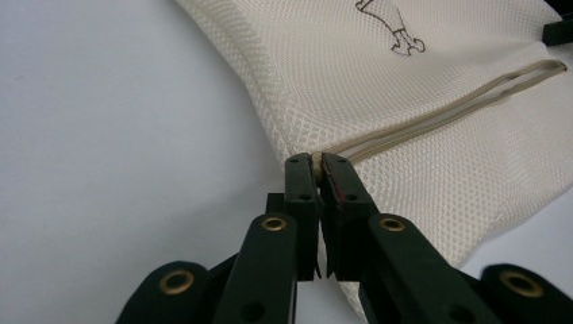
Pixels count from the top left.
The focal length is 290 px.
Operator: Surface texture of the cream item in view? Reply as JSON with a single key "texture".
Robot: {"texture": "mesh"}
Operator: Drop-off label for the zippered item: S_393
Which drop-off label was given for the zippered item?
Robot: The drop-off label for the zippered item is S_393.
Operator: How much distance separates the camera from point (146, 51)? (Unit: mm)
Robot: That's 188 millimetres.
Operator: how much further is point (102, 77) than point (145, 253) from the cam
(Unit: mm)
Robot: My estimate is 41 millimetres.
Operator: Quick one: the small dark line drawing at (391, 23) nearer the lens than point (203, 96)?
Robot: No
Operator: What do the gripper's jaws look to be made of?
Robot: They look like black plastic, with brass-coloured rings around the holes.
Operator: Judging by depth only, is point (242, 88) nearer to the viewer than point (392, 47)?
Robot: Yes
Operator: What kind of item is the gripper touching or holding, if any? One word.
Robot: Bag
